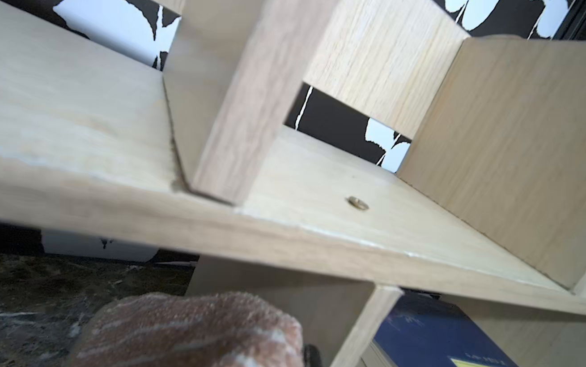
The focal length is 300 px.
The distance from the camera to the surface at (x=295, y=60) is 6 centimetres.
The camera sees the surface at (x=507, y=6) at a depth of 47 centimetres.
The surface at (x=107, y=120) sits 8 centimetres from the camera.
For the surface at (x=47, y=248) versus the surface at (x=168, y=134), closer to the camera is the surface at (x=168, y=134).
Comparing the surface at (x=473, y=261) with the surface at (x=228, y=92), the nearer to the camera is the surface at (x=228, y=92).
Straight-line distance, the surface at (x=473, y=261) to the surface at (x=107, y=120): 15 centimetres.
